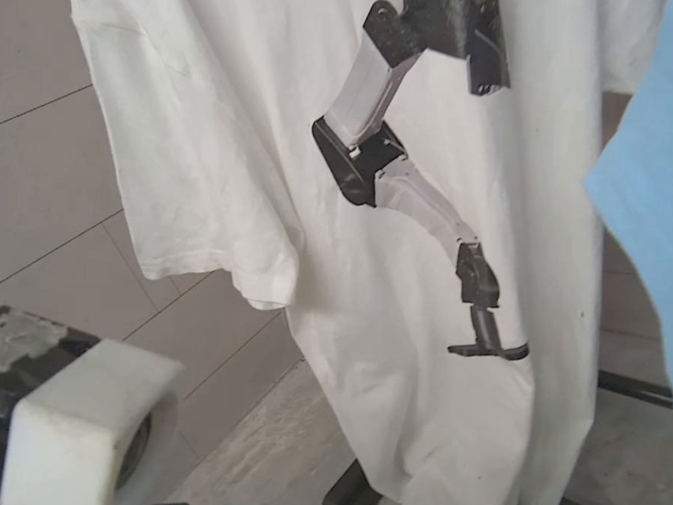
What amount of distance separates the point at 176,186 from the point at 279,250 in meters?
0.099

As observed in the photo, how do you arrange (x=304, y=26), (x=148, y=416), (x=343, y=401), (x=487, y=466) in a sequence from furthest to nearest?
(x=343, y=401)
(x=487, y=466)
(x=304, y=26)
(x=148, y=416)

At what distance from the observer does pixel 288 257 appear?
0.417m

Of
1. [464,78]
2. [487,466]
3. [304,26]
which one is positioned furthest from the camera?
[487,466]

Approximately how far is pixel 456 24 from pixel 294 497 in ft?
1.611

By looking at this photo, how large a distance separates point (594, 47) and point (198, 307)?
1.948 ft

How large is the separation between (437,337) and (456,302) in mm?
46

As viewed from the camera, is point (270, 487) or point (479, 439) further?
point (270, 487)

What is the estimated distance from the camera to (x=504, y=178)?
0.359m

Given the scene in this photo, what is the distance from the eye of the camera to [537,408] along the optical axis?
0.421m

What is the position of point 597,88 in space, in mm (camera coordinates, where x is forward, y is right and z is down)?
(353, 189, -109)

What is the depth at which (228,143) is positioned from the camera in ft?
1.345

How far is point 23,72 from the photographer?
1.968ft

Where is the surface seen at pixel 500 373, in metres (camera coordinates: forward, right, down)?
(0.423, 0.144, 0.099)

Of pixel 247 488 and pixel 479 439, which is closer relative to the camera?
pixel 479 439

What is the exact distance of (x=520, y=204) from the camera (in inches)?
14.69

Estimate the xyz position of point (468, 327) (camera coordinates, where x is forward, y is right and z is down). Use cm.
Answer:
(43.3, 11.8, 6.3)

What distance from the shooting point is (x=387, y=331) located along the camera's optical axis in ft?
1.569

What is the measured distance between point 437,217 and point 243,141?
0.164 metres

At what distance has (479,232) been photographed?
15.28 inches

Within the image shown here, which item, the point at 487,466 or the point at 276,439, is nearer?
the point at 487,466

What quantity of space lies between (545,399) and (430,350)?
112mm

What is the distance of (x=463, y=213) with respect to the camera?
0.394 m
